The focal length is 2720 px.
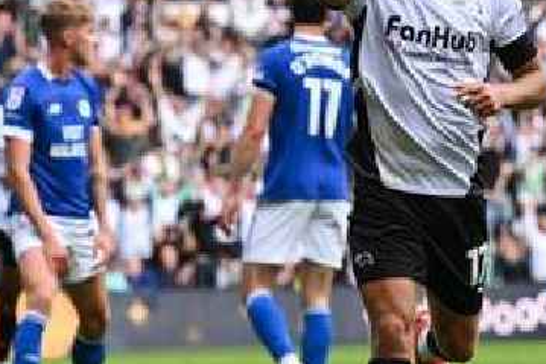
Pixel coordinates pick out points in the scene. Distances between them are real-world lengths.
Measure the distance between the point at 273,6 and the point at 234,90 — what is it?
6.81 ft

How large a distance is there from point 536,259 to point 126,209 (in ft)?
17.6

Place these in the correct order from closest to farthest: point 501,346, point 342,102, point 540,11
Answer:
point 342,102 < point 501,346 < point 540,11

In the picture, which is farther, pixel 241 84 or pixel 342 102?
pixel 241 84

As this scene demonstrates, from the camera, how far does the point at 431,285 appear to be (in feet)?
38.6

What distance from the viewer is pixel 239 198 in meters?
17.6

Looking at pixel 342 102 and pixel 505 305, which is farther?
pixel 505 305

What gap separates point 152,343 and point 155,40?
178 inches

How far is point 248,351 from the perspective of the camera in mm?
30776

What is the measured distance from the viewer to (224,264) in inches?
1292

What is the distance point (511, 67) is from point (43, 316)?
5293 mm

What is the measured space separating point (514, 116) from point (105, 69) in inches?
214

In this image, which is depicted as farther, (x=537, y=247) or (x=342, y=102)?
(x=537, y=247)

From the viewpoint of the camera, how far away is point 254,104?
17217 millimetres

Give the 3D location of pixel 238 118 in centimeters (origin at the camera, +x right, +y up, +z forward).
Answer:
(-43, 79, 3369)

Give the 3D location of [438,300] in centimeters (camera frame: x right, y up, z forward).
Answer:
(73, -52, 1191)

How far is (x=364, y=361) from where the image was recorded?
88.8 ft

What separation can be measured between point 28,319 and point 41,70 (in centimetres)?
148

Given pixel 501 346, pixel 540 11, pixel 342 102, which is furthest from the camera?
pixel 540 11

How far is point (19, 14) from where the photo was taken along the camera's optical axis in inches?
1341

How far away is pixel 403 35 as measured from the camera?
1139 cm

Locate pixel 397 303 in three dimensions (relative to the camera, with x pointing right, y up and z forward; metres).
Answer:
(0.51, -0.50, 11.22)

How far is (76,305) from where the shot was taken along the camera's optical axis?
53.7 feet
